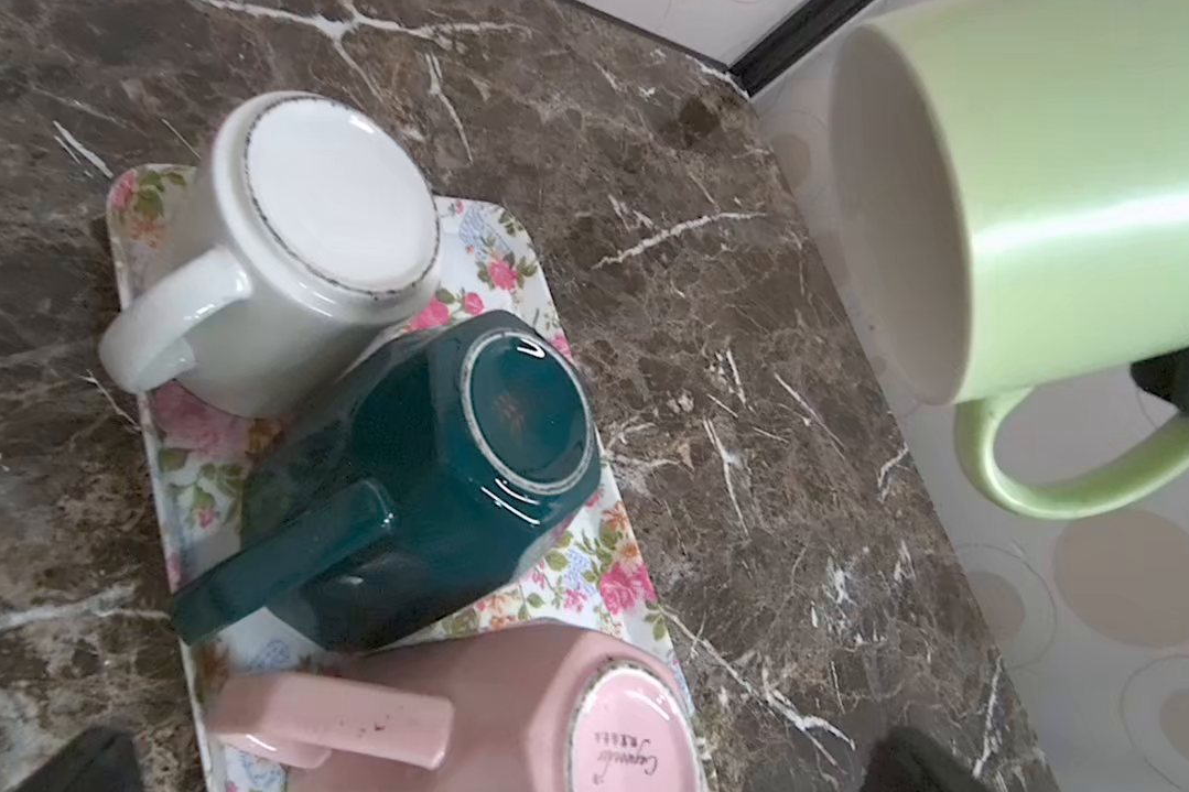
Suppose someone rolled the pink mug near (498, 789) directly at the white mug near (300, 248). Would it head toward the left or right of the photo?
left
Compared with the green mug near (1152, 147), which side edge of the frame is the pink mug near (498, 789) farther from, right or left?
right
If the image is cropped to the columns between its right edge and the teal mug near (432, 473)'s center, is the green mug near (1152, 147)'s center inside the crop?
yes
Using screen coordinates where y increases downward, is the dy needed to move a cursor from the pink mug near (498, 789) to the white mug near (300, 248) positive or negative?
negative
